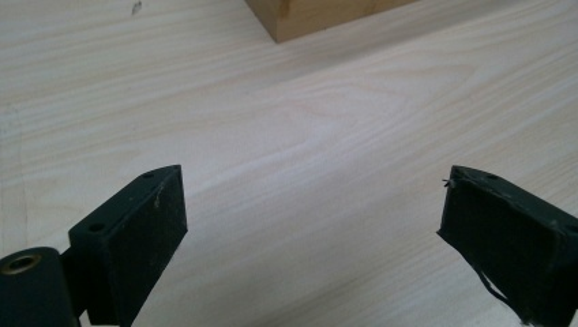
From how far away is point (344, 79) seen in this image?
0.18 metres

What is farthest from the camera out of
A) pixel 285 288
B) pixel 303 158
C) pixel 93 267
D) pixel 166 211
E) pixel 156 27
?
pixel 156 27

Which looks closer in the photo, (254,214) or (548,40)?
(254,214)

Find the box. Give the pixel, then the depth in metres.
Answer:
(321, 15), 0.194 metres

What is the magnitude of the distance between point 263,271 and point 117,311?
0.230 feet

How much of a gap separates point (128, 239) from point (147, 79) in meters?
0.14

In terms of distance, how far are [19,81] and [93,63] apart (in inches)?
1.60

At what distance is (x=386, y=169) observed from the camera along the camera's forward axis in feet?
0.51

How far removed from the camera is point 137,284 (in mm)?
70

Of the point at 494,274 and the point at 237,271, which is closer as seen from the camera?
the point at 494,274

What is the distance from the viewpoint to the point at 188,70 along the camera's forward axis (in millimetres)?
183

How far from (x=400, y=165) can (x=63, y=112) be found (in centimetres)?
18.7

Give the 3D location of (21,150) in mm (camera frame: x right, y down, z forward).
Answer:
(-138, -7, 151)

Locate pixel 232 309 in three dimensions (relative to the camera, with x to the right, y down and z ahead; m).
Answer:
(-0.023, 0.059, 0.119)

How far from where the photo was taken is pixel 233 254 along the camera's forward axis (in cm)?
13.0

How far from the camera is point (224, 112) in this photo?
6.61 inches

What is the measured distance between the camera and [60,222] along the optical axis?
0.438 feet

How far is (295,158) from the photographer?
155mm
